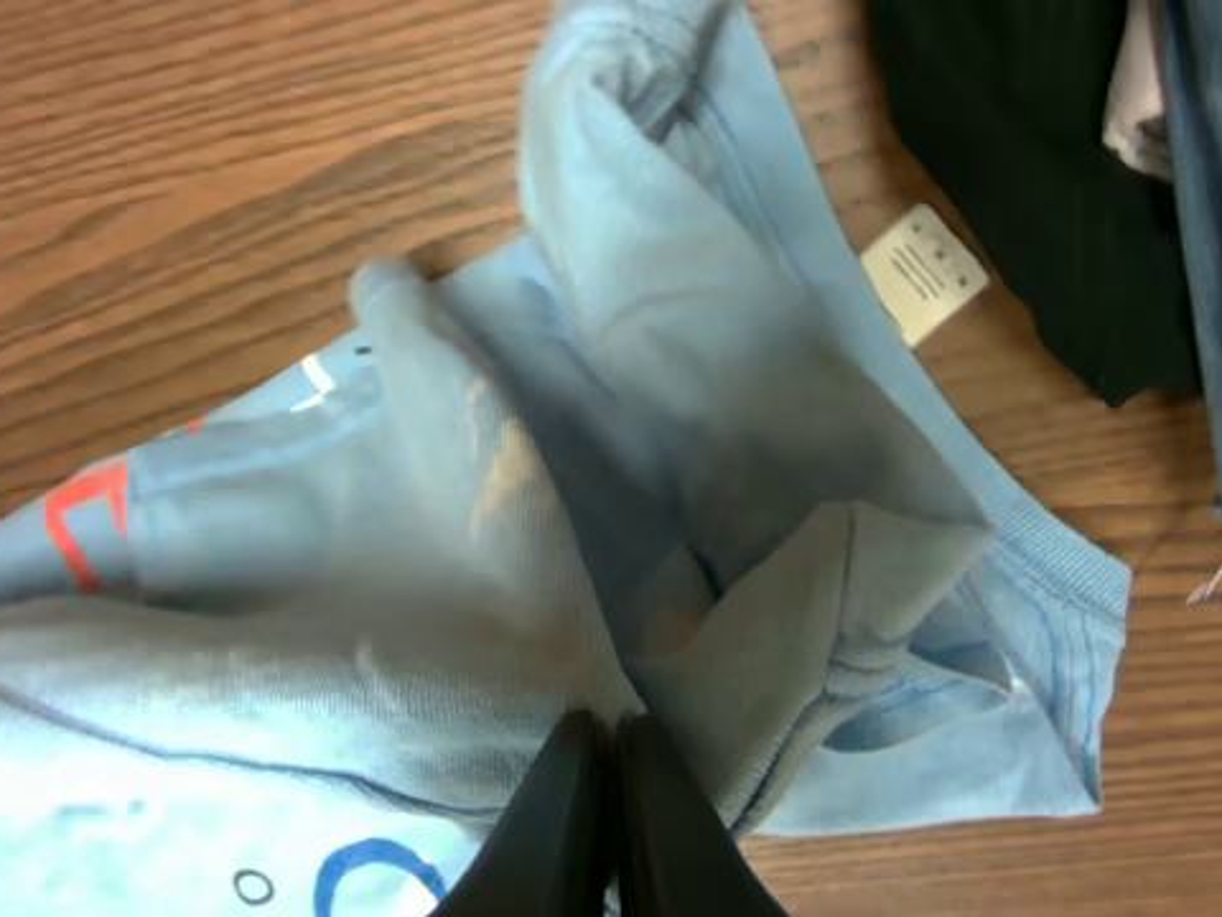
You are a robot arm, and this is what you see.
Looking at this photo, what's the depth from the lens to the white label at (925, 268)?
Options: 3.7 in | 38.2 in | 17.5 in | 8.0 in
8.0 in
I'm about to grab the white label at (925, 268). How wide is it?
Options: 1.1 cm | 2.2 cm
2.2 cm
